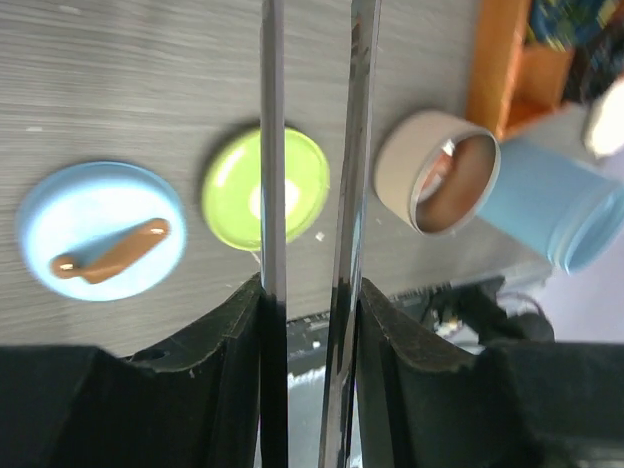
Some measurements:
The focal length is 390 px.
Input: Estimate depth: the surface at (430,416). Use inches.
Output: ~2.2 in
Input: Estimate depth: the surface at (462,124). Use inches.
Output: ~14.2 in
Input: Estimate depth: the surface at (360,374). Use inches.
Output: ~4.4 in
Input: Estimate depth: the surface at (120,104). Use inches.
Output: ~10.1 in
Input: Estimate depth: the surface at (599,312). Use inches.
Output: ~30.6 in
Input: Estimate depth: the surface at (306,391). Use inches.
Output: ~22.4 in
